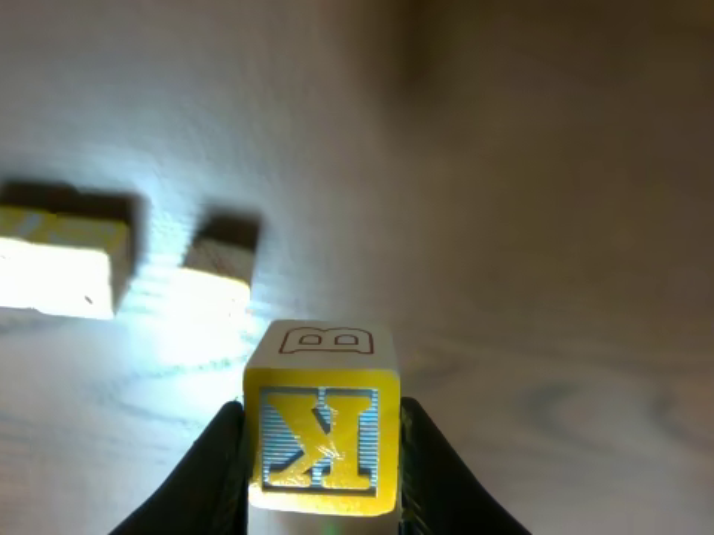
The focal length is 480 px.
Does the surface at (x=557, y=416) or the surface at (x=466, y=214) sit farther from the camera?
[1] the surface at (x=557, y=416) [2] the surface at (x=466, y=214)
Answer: 1
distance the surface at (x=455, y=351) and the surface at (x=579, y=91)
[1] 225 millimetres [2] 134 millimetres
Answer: 2
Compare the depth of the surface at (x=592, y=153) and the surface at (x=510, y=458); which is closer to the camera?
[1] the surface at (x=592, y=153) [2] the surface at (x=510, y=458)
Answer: 1
